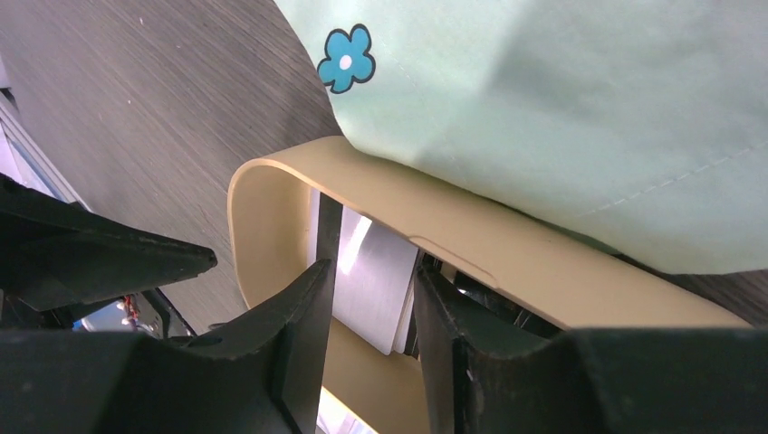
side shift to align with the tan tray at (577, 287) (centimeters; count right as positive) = +5.1
